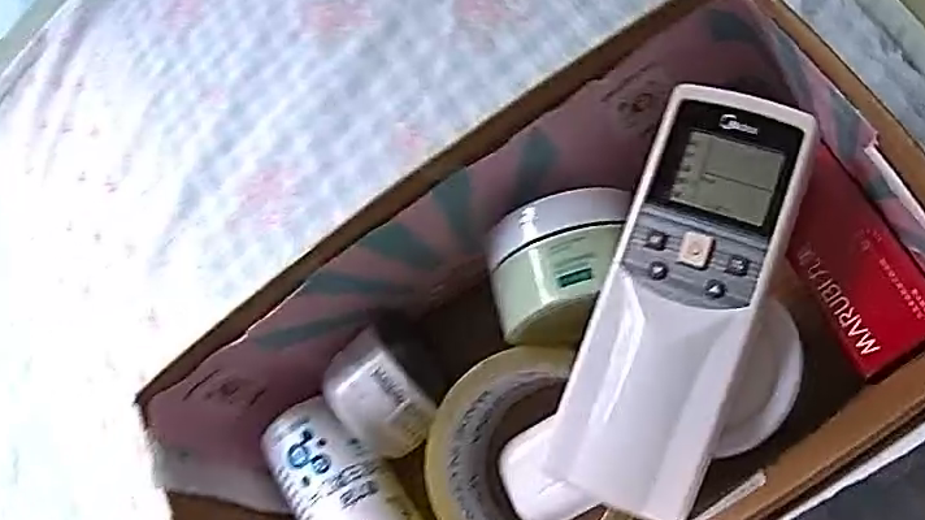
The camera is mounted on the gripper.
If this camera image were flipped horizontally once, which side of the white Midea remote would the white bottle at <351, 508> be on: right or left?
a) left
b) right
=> b
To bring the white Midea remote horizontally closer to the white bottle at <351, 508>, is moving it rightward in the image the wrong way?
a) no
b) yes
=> b
